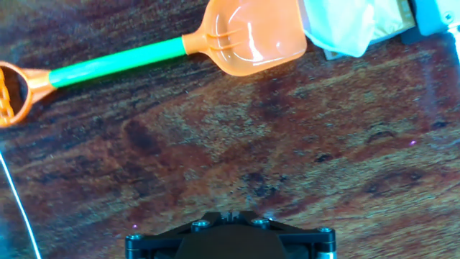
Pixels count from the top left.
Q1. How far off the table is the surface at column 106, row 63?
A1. It's 2.4cm up.

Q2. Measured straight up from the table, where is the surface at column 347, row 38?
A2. Its height is 5.9cm.

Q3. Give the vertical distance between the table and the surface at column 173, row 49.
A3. Its height is 3.0cm.

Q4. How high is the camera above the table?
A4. The camera is at 41.2cm.

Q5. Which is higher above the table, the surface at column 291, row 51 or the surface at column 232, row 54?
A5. It's the surface at column 291, row 51.

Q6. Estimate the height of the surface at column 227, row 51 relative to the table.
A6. Its height is 1.6cm.

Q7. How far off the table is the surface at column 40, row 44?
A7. Its height is 0.0cm.

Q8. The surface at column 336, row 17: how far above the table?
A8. It's 5.4cm up.

